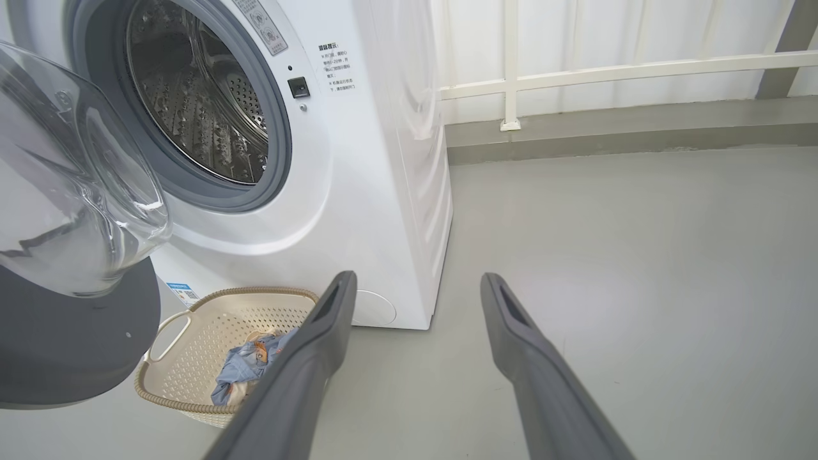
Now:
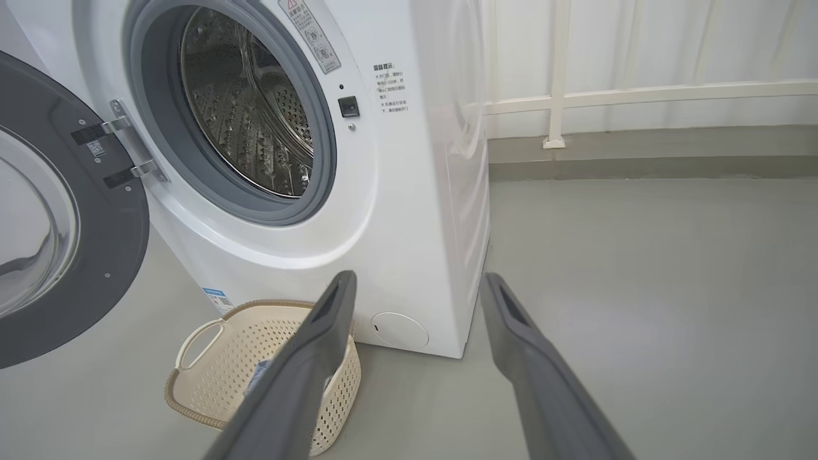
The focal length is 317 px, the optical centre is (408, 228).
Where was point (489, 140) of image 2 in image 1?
[448, 125]
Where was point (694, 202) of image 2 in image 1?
[639, 174]
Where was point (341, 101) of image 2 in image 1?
[291, 82]
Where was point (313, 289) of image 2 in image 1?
[278, 274]
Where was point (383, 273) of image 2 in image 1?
[346, 252]
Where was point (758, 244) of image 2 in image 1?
[694, 208]
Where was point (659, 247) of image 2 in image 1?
[607, 216]
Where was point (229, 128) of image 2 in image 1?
[182, 118]
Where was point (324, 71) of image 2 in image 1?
[272, 53]
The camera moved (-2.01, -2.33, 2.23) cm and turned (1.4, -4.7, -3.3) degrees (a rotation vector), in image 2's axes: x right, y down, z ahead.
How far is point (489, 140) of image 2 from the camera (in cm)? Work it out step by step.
Same point in image 1: (448, 125)
Lens distortion: small
Without the rotation = (448, 125) rotated by (-1.4, 4.7, 3.3) degrees = (480, 135)
Shift in x = 480 - 489 = -9 px, too small to triangulate
Depth by eye ~ 123.0 cm
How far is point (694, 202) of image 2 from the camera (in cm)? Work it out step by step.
Same point in image 1: (639, 174)
Lens distortion: too large to triangulate
Depth by eye ~ 82.3 cm
